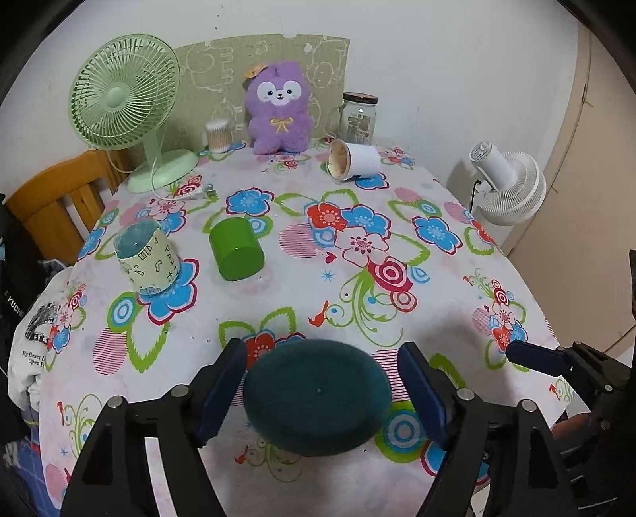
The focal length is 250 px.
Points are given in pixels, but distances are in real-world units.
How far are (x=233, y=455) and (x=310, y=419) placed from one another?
0.411 ft

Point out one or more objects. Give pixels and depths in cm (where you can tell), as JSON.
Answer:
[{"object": "white cup", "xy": [354, 161], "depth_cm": 36.3}, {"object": "green cup", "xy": [237, 249], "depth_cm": 22.2}, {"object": "patterned cup", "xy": [147, 259], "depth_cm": 19.6}, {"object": "green fan", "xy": [127, 103]}, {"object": "dark teal cup", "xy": [316, 398], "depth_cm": 8.7}, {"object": "flowered tablecloth", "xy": [398, 302], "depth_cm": 24.9}]

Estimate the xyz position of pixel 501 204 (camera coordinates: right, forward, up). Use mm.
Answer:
(563, 578, 225)

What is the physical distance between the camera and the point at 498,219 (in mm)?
611

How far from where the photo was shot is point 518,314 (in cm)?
24.6

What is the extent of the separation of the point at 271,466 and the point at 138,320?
0.200 m

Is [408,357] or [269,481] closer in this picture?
[408,357]

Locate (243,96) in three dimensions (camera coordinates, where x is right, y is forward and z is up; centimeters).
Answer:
(-17.7, 43.2, 41.7)

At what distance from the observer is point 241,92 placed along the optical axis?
0.421m

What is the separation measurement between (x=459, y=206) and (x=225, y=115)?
1.818 ft

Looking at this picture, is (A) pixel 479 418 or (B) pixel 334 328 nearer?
(A) pixel 479 418

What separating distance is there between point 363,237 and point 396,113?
49.1 cm

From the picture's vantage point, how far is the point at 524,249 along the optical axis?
0.970 m

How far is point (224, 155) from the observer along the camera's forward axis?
1.545 ft

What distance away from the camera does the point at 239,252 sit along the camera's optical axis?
226 mm

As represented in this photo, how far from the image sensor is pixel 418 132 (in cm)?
59.9

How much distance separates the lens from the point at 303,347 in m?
0.101
